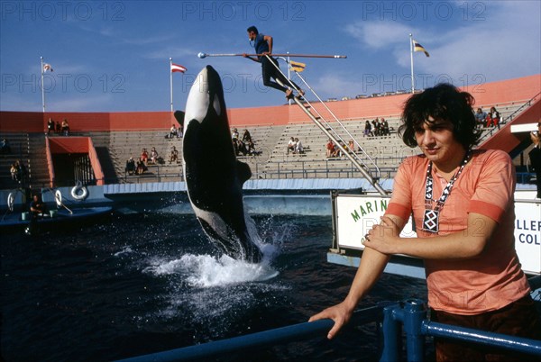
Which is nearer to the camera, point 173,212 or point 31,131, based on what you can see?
point 173,212

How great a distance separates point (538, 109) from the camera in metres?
21.8

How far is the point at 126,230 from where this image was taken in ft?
59.1

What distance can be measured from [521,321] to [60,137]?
33891mm

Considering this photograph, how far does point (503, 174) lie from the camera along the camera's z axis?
1.84m

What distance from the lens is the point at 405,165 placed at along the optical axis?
217 cm

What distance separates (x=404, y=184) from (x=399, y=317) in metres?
0.60

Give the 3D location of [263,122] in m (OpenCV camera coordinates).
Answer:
(-0.52, -4.51, 35.88)

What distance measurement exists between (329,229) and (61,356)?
35.7 feet

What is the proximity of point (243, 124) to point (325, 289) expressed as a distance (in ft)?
92.8

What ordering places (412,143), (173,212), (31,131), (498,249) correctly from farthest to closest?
(31,131) → (173,212) → (412,143) → (498,249)

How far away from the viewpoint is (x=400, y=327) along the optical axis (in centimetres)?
197

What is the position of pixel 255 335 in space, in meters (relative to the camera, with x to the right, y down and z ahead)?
(-0.05, 0.56, 1.66)

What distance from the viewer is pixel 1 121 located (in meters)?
31.9

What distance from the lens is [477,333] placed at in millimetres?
1733

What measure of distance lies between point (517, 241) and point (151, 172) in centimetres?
2543

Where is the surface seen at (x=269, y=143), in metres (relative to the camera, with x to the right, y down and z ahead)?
(-0.10, -2.67, 33.00)

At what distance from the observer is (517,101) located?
2577 centimetres

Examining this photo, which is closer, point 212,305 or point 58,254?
point 212,305

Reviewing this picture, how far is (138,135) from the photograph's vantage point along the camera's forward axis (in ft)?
116

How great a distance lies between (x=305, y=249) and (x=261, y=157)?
1864 centimetres

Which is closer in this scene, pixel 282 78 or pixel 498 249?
pixel 498 249

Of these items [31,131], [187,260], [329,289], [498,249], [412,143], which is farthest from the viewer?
[31,131]
